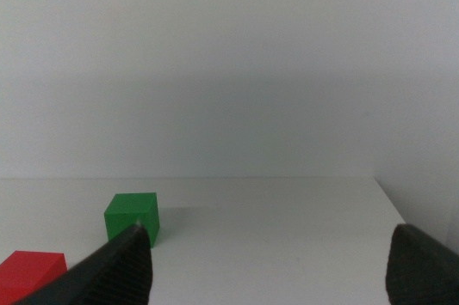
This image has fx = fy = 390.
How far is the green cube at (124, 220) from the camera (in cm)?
47.8
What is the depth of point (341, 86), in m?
0.608
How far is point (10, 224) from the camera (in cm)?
54.0
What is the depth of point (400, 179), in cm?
66.5
